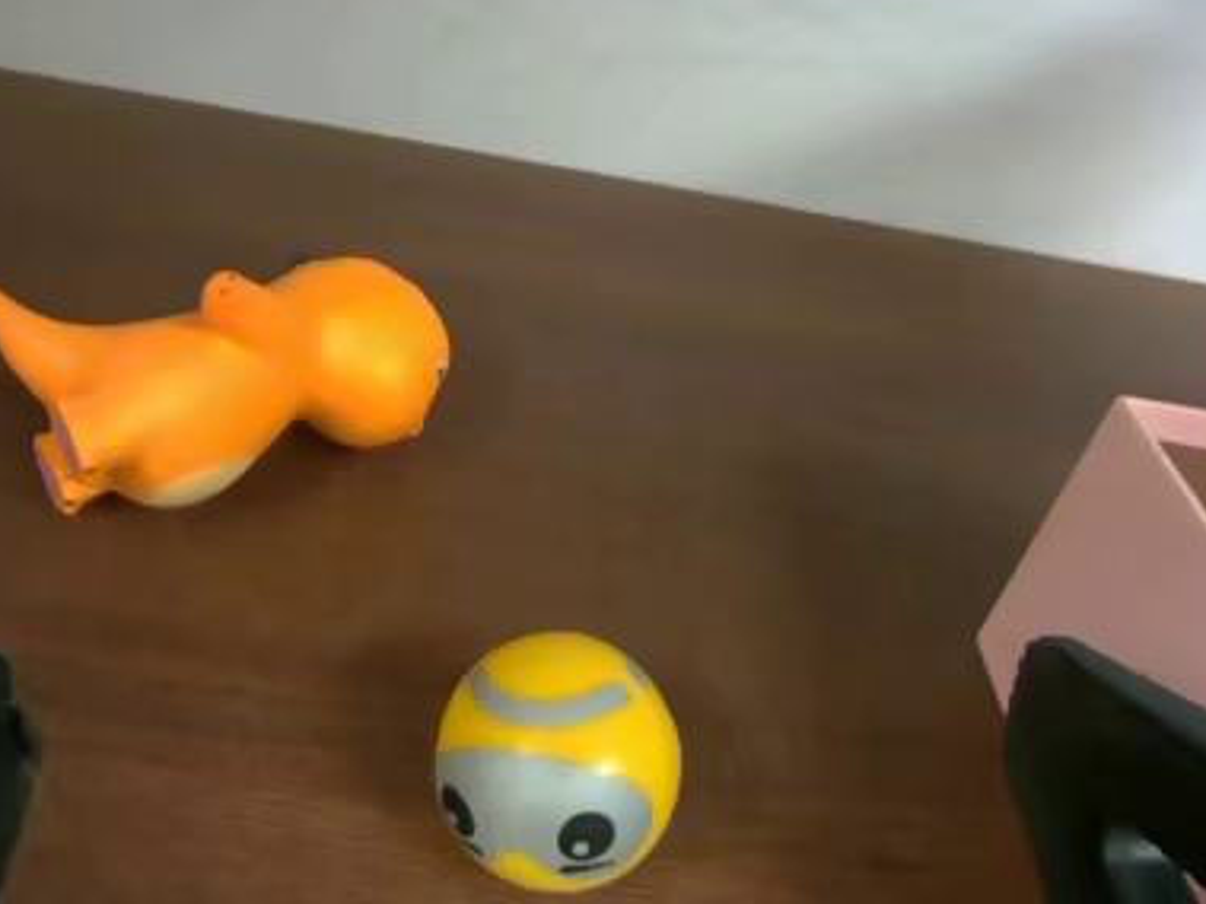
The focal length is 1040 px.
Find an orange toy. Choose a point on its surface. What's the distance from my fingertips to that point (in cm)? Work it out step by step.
Where the fingertips would meet: pixel (519, 699), depth: about 9.5 cm
Orange toy: pixel (176, 393), depth: about 30.6 cm
Ahead = object depth - fingertip depth = 30.6 - 9.5 = 21.1 cm
Right of the fingertips: about -10.4 cm
Down from the fingertips: about -1.6 cm
Distance = sqrt(ahead^2 + right^2 + down^2) = sqrt(21.1^2 + (-10.4)^2 + (-1.6)^2) = 23.6 cm
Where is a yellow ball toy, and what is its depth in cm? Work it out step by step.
Pixel: (558, 755)
Opposite edges: (437, 762), (679, 762)
Size in pixels = 679 - 437 = 242 px
Real size: about 5.7 cm
Distance from the camera = focal length * real size / size in pixels = 1040 * 5.7 / 242 = 24.5 cm
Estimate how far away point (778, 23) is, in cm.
57.7
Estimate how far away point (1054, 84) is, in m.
0.581
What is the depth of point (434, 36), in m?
0.597
